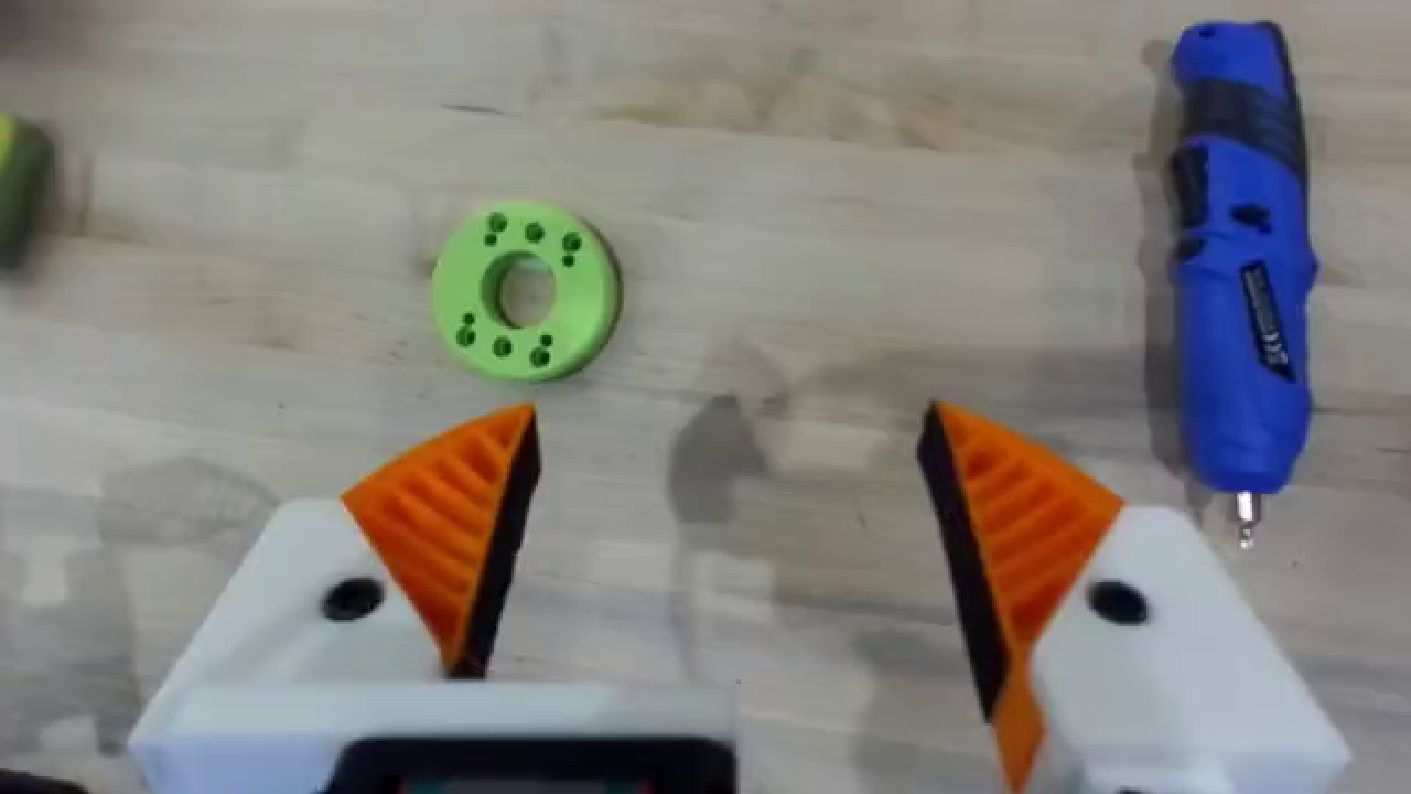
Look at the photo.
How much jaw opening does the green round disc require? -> Somewhere near 4 inches.
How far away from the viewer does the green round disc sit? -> I'd say 15 inches.
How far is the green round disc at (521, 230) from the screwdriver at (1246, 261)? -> My estimate is 13 inches.
